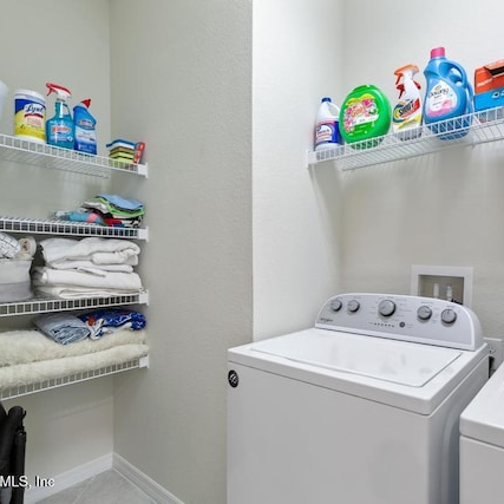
### To grasp the spray bottle at pixel [407, 104], what opening width is needed in metres? Leave out the unit.
0.10

### What's the real length of the blue detergent bottle at pixel [446, 97], longest dimension in metres? Leave out the unit.
0.30

### Grasp planning: width of the blue detergent bottle at pixel [446, 97] in metres? Leave out the unit.
0.16

### Whats the length of the spray bottle at pixel [407, 104]
Answer in metres. Leave out the unit.
0.26

### What would the white folded towel at pixel [85, 279] measure tip to tip in metres? Leave out the unit.
0.45

